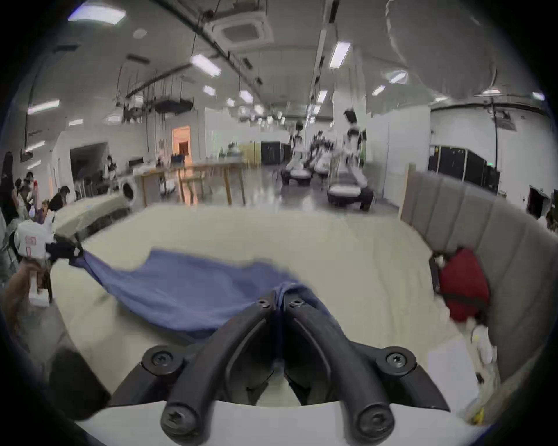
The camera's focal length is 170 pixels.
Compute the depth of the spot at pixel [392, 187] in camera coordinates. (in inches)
95.8 inches

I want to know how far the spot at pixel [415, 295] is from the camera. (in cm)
35.6 centimetres

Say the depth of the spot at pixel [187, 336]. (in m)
0.254 metres

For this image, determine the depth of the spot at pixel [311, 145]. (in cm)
335.5 centimetres

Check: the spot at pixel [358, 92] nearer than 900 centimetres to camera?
yes

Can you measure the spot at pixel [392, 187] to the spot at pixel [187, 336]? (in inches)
126.7 inches

